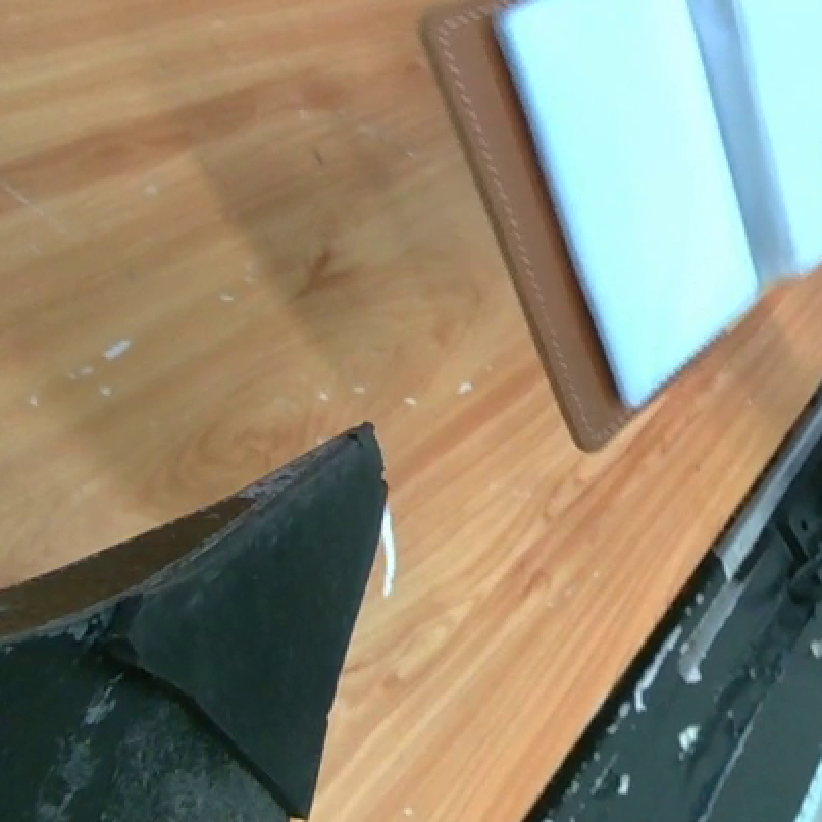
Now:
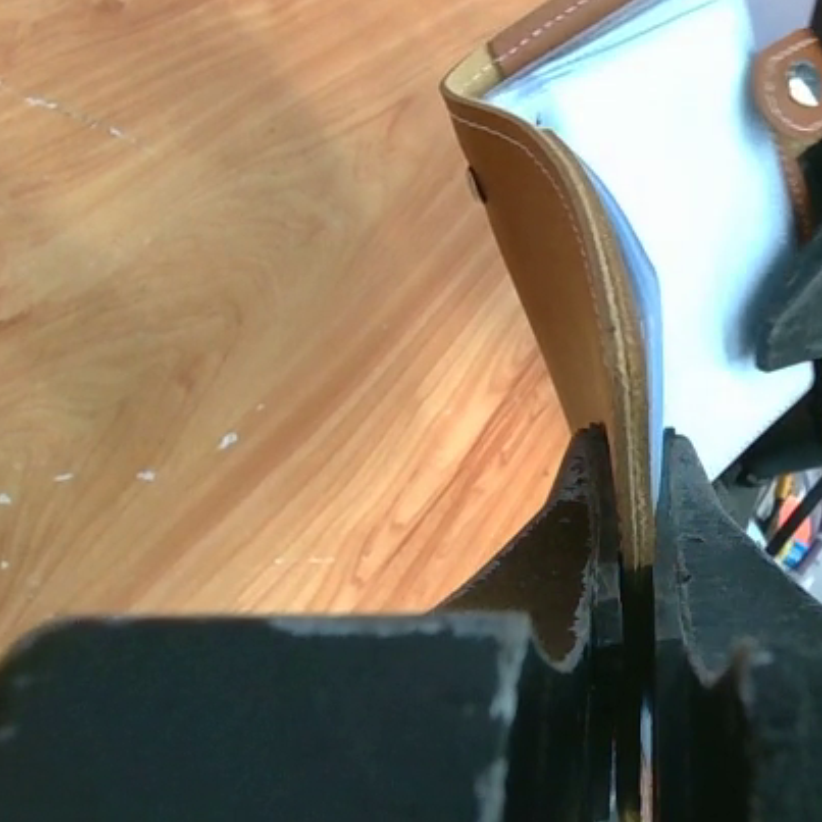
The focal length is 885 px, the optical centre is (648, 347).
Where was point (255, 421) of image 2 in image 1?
[485, 377]
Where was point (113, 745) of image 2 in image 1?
on the gripper
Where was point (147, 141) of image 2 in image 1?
[430, 163]
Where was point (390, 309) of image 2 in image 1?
hidden
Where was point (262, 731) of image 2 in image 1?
on the gripper
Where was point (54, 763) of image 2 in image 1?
on the gripper
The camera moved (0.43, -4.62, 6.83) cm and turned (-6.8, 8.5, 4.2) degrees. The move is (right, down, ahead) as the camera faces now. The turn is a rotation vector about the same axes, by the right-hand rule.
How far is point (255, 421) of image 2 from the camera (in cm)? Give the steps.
In image 1: (485, 377)
Lens distortion: small
Corrected for the turn = (485, 377) rotated by (6.8, -8.5, -4.2) degrees = (343, 288)
Disparity in y = 288 - 421 = -133 px
Pixels from centre = 288 - 347 = -59 px
Depth = (focal length · move down - pixels from centre · move ahead) / disparity = (885 · (-4.62) - (-59) · 6.83) / (-133) = (-4088.7 - (-402.97)) / (-133) = -3685.73 / (-133) = 27.7 cm
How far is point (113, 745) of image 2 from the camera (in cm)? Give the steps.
In image 1: it moves with the camera, so can't triangulate
Depth by eye ≈ 3.1 cm
